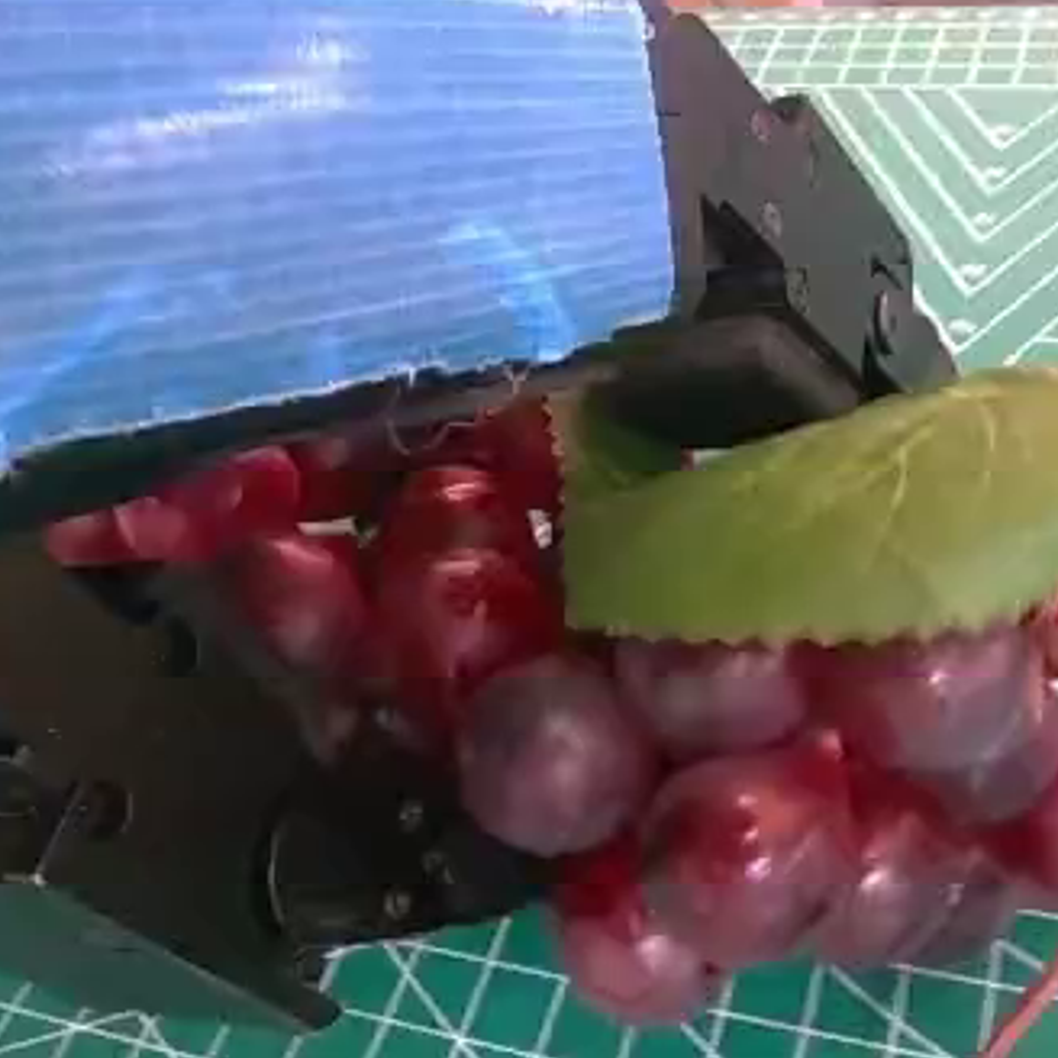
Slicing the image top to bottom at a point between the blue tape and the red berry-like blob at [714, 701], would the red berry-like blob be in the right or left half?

right

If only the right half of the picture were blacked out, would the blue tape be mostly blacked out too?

no

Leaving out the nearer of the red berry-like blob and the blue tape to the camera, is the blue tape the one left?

no

